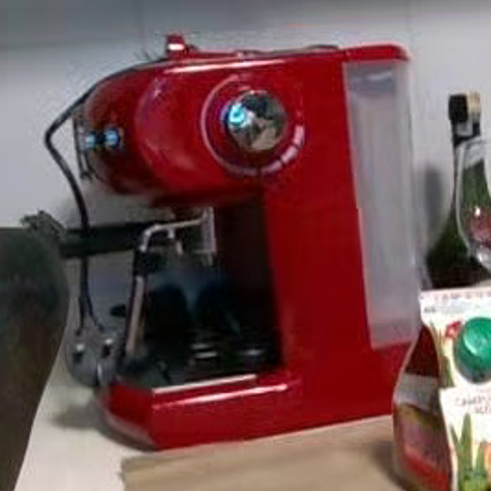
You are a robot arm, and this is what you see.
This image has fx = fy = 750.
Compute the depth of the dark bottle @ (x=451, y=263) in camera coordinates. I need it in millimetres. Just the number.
699
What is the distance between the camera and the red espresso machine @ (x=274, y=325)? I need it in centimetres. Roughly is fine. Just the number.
56
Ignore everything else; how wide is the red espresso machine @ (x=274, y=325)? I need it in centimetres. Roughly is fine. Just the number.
21
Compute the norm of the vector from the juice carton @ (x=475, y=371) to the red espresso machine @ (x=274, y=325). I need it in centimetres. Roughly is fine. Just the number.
19
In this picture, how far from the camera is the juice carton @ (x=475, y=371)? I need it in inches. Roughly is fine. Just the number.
16
